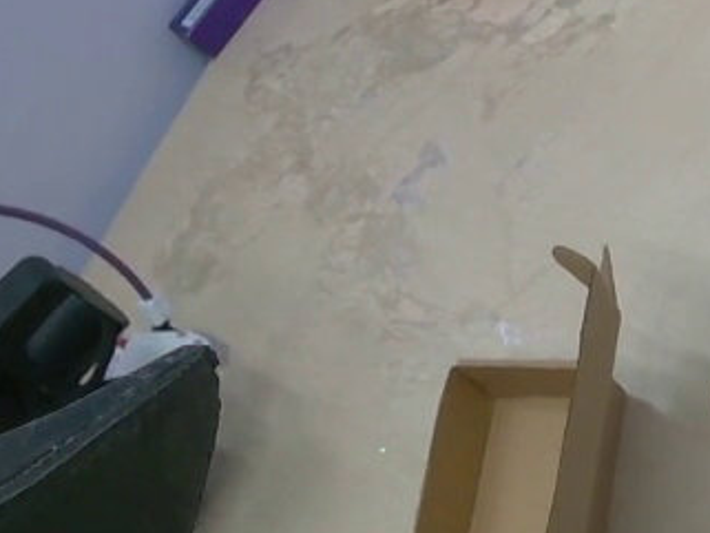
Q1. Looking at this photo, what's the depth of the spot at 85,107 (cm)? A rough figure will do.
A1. 91cm.

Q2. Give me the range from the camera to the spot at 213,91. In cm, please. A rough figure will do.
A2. 91cm.

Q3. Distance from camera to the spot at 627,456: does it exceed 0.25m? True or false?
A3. True.

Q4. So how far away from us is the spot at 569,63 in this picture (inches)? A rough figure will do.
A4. 25in.

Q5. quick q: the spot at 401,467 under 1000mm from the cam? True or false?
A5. True.

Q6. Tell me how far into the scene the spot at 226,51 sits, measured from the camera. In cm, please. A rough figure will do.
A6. 92cm.

